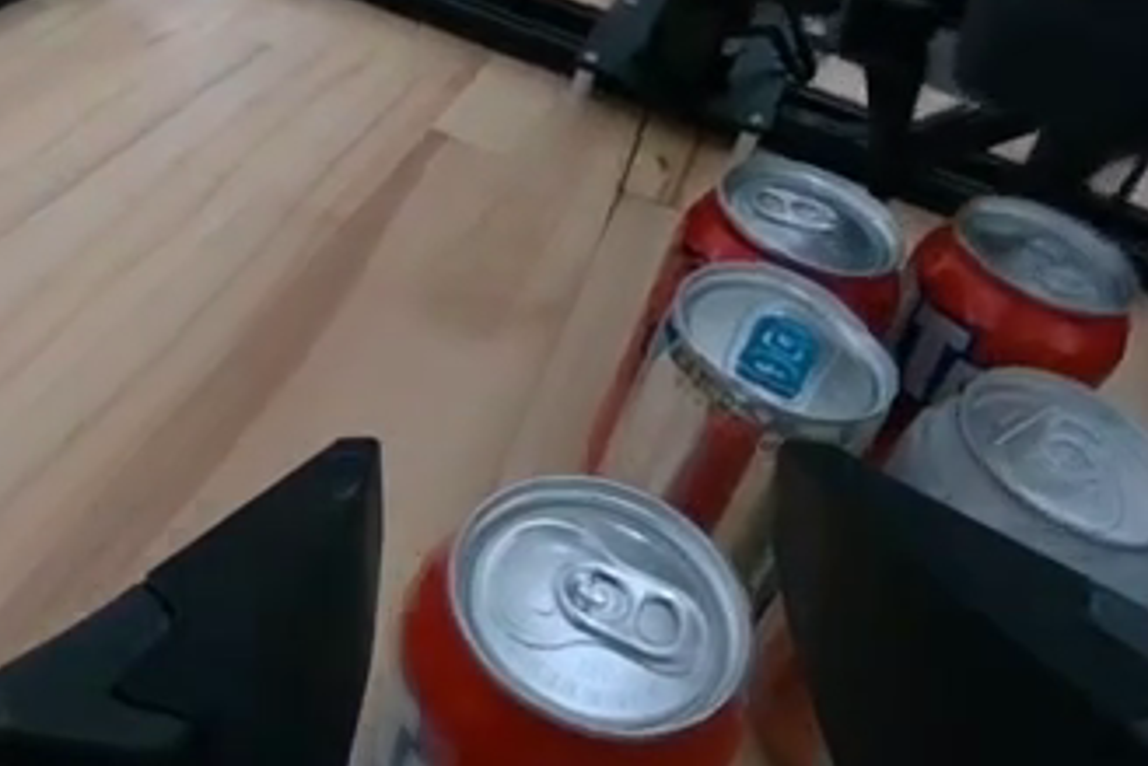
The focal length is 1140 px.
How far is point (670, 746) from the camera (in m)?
0.186
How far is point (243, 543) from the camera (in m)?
0.081
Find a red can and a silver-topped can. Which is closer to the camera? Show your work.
Red can: pixel (558, 743), depth ~ 18.2 cm
Silver-topped can: pixel (1023, 449), depth ~ 25.7 cm
Compare the depths: 18.2 < 25.7
Answer: red can
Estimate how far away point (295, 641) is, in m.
0.073
